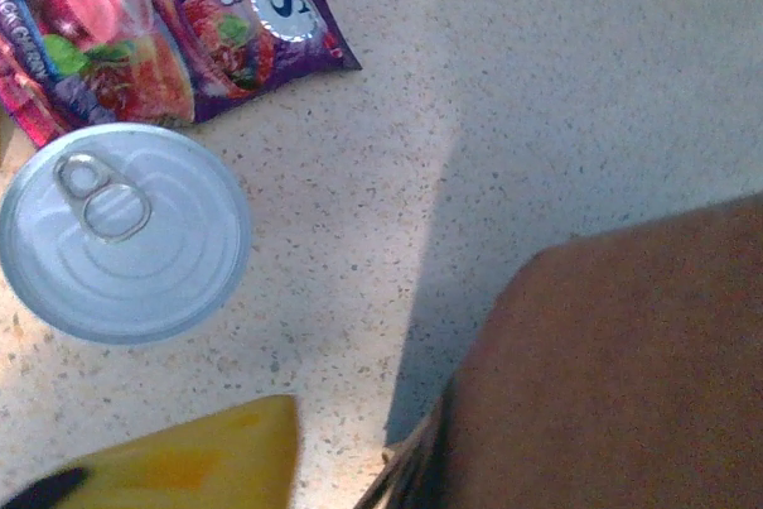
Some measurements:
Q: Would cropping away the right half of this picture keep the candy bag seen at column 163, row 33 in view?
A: Yes.
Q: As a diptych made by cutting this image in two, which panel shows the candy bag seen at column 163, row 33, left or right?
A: Left.
